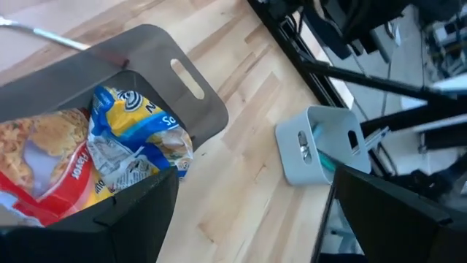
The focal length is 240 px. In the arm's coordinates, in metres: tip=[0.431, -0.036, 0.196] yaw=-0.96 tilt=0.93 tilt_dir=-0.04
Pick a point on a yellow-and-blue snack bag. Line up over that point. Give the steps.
Yellow-and-blue snack bag: at (139, 142)
Going straight down, the gripper lands at: (128, 200)
Gap right in the picture: about -0.025 m, after correcting for the viewing angle (in raw pixels, the point is right of the landing spot)
Gap up in the picture: about 0.038 m
Picture right, in the arm's axes = (cos(yaw), sin(yaw)) = (cos(-0.96), sin(-0.96)) = (0.574, -0.819)
Picture up, in the arm's axes = (-sin(yaw), cos(yaw)) = (0.819, 0.574)
Move = gap right * picture right + gap up * picture up = -0.025 * (0.574, -0.819) + 0.038 * (0.819, 0.574) = (0.017, 0.042) m
Target = tip + move = (0.431, -0.036) + (0.017, 0.042) = (0.448, 0.006) m
Distance to move = sqrt(0.017^2 + 0.042^2) = 0.045 m
Lined up to begin with (within 0.02 m)? 0.045 >= 0.02, so no
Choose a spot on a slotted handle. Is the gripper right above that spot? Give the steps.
Slotted handle: at (185, 87)
Going straight down, the gripper lands at: (128, 200)
Gap right in the picture: about 0.036 m
Gap up in the picture: about 0.136 m
Picture right, in the arm's axes = (cos(yaw), sin(yaw)) = (cos(-0.96), sin(-0.96)) = (0.574, -0.819)
Picture up, in the arm's axes = (-sin(yaw), cos(yaw)) = (0.819, 0.574)
Move = gap right * picture right + gap up * picture up = 0.036 * (0.574, -0.819) + 0.136 * (0.819, 0.574) = (0.132, 0.049) m
Target = tip + move = (0.431, -0.036) + (0.132, 0.049) = (0.563, 0.013) m
Distance to move = sqrt(0.132^2 + 0.049^2) = 0.141 m
Lined up (within 0.02 m)? 0.141 >= 0.02, so no
